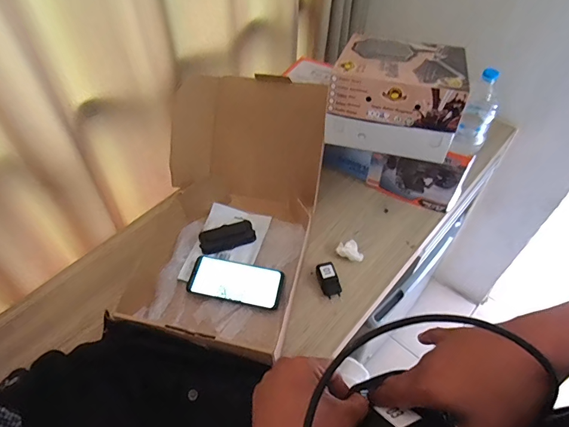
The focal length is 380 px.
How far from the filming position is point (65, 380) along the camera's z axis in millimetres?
542

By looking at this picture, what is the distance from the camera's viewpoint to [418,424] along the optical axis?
32.3cm

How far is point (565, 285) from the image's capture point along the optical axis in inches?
75.21

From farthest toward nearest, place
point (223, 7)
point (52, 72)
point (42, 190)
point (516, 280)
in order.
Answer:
1. point (516, 280)
2. point (223, 7)
3. point (42, 190)
4. point (52, 72)

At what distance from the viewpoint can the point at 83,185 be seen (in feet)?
2.306

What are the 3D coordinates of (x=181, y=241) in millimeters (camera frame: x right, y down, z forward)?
(-203, 56, 753)

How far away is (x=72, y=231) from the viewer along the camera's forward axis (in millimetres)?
772

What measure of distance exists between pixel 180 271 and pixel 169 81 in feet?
1.274

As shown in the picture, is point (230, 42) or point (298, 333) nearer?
point (298, 333)

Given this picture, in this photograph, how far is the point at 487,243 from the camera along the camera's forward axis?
3.973 feet

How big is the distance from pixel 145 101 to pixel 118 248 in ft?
0.984

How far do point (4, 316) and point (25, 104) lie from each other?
40.7cm

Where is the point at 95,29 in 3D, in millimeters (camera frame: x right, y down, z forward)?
(-307, -299, 617)

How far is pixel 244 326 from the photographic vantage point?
0.658 m

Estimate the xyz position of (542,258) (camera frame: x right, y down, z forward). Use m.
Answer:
(1.290, 0.226, 1.902)

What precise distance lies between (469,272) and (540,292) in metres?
0.987

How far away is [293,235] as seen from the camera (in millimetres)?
753

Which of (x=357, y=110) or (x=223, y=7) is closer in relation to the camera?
(x=357, y=110)

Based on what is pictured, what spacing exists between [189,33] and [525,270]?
1.988 m

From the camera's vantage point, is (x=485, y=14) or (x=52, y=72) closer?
(x=52, y=72)

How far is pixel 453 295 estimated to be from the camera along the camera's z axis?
4.635 ft

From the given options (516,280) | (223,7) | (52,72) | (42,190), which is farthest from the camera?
(516,280)

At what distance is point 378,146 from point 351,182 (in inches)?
6.98
